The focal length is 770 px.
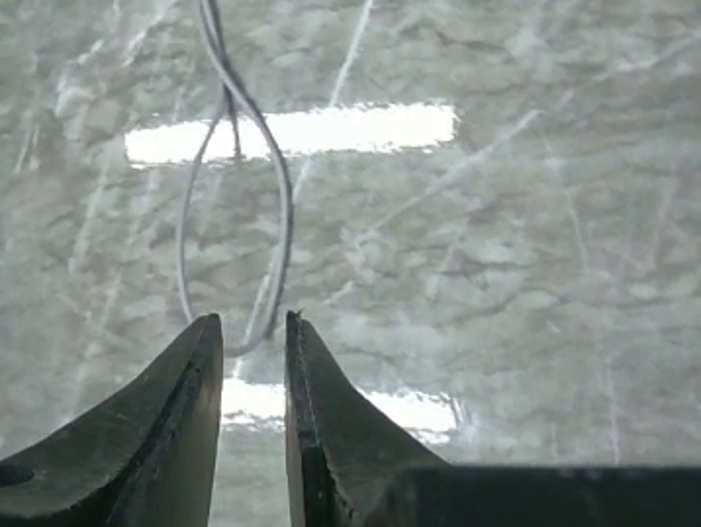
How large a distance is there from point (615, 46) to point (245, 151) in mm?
164

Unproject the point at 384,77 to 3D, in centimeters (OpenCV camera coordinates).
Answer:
(1.4, -8.1, 33.6)

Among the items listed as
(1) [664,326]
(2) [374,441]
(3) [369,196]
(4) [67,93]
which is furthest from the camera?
(4) [67,93]

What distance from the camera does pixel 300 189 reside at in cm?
35.1

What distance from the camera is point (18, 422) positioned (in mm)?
412

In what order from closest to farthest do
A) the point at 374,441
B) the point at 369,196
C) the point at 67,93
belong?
the point at 374,441 < the point at 369,196 < the point at 67,93

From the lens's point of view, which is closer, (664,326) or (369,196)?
(664,326)

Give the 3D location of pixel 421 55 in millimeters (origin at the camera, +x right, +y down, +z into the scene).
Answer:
(30, -89, 330)

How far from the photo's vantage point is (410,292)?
33.8 centimetres

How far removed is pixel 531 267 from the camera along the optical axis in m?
0.322

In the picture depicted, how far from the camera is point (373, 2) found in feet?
1.100

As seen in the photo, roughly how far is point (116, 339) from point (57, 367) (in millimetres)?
42

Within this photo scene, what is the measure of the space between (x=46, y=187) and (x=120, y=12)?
0.100 m

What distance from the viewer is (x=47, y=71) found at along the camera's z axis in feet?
1.283

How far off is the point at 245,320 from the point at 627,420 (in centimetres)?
16.9

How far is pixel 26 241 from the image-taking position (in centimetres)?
40.3

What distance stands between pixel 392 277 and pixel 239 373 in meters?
0.089

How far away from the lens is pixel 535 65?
0.316 meters

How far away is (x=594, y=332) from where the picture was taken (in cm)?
31.6

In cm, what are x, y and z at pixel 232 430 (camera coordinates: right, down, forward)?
(-5.7, 8.0, 37.0)

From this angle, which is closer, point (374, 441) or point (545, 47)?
point (374, 441)

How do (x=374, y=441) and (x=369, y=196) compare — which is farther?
(x=369, y=196)

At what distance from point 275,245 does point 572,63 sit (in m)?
0.149
